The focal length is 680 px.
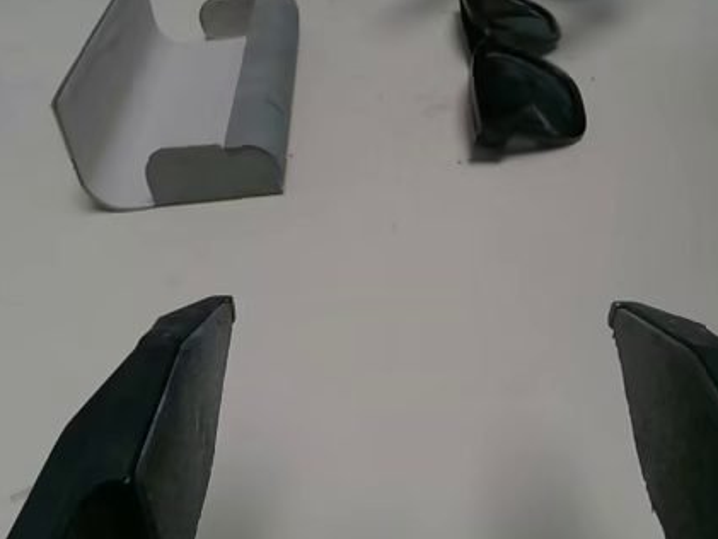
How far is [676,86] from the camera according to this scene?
29.9 centimetres

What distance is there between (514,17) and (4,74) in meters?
0.298

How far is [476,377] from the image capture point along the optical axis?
20.6 centimetres

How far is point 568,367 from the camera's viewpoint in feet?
0.671

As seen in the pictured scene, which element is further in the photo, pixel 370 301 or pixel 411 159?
pixel 411 159

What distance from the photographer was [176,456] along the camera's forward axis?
0.303 feet

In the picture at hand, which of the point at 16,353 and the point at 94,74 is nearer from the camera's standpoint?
the point at 16,353

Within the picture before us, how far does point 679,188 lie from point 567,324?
0.082m

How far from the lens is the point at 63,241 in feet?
0.905

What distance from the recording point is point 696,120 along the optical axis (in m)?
0.280

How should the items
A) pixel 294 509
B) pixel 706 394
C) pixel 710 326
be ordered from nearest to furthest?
1. pixel 706 394
2. pixel 294 509
3. pixel 710 326

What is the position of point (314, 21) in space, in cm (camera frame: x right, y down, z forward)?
(-2.6, -14.8, 39.1)

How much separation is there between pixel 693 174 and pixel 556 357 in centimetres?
10.5

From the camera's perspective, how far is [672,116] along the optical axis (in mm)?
283

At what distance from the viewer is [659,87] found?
30.0cm

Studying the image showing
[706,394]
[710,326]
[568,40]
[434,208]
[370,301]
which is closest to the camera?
[706,394]

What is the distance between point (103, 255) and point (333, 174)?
0.327 feet

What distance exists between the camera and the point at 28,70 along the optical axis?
15.41 inches

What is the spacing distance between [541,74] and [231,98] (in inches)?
5.95

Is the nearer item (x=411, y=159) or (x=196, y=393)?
(x=196, y=393)

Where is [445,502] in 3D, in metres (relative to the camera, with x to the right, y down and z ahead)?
(0.023, 0.061, 0.180)

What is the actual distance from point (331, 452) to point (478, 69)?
0.180 meters

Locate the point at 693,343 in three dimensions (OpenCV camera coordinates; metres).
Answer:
(0.047, 0.010, 0.096)
